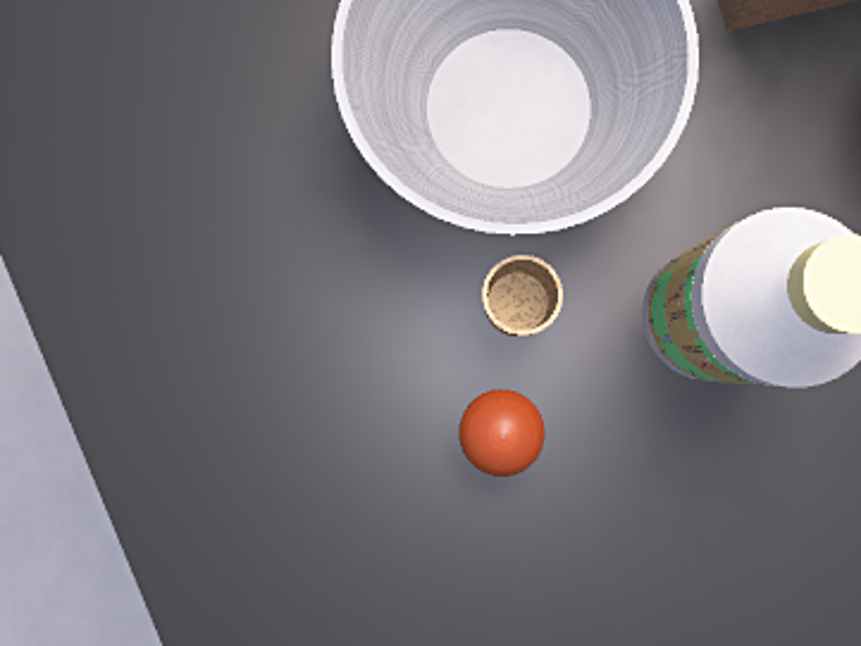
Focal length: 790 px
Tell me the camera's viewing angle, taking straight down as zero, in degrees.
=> approx. 5°
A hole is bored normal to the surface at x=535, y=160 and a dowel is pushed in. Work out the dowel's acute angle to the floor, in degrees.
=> approx. 90°
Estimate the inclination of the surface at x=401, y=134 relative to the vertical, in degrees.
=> approx. 24°
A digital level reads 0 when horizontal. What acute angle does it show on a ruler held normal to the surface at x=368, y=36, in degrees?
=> approx. 22°
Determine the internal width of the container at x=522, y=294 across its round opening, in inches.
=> approx. 1.2 inches
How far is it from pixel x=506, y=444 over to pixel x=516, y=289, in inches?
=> approx. 3.1 inches
